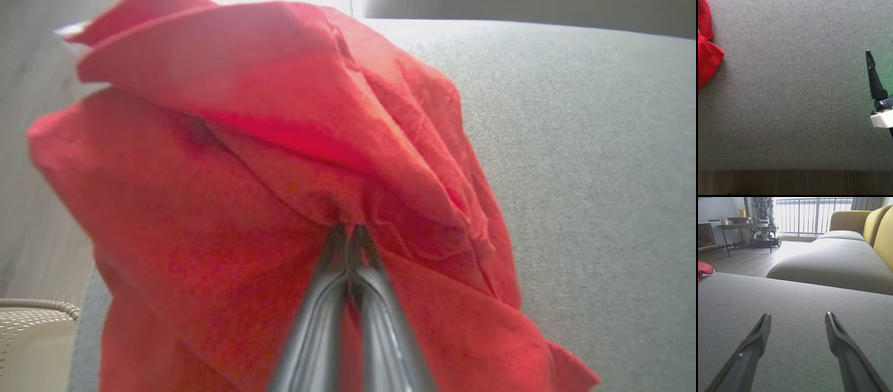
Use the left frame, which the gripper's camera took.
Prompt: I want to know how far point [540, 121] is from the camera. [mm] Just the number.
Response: 179

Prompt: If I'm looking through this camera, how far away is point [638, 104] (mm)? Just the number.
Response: 185

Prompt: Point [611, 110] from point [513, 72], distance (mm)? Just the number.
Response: 74

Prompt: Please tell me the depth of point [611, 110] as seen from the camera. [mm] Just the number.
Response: 182

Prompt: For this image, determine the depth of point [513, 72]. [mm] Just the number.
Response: 198

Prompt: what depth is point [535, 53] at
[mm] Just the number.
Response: 207

